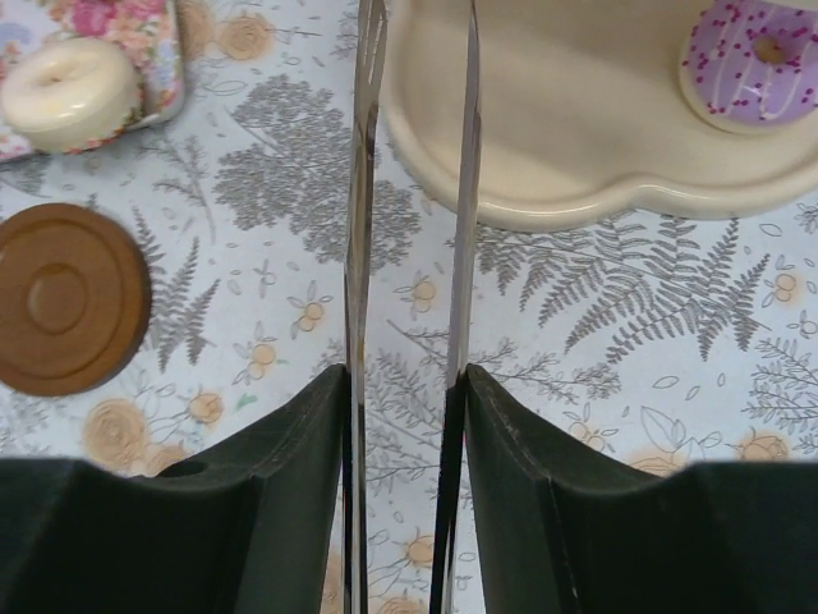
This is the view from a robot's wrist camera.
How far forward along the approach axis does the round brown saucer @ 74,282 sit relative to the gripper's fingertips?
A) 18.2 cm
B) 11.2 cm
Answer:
B)
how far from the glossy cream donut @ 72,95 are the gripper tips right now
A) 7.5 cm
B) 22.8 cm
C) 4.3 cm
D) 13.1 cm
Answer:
B)
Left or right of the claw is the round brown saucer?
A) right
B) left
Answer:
B)
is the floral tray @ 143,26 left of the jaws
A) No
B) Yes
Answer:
B)
